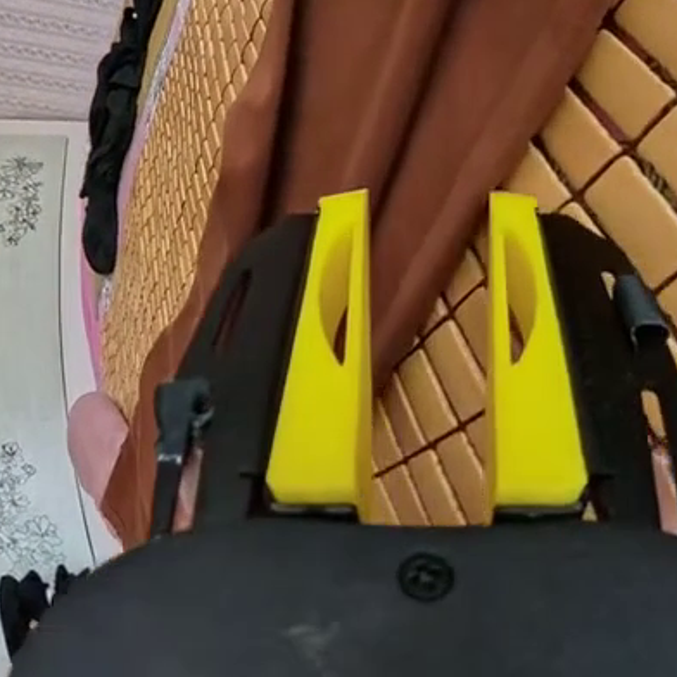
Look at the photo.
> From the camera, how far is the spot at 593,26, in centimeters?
Along the camera's viewing axis, the spot at 593,26 is 11.2 centimeters out.
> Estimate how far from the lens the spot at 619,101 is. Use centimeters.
From the viewpoint of this photo, the spot at 619,101 is 11.4 centimeters away.
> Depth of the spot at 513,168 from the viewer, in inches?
Looking through the camera, the spot at 513,168 is about 5.9 inches away.
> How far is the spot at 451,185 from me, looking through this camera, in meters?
In this image, the depth of the spot at 451,185 is roughly 0.170 meters.
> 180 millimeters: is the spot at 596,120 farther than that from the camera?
No
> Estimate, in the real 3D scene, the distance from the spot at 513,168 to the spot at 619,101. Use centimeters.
The spot at 513,168 and the spot at 619,101 sit about 4.4 centimeters from each other.
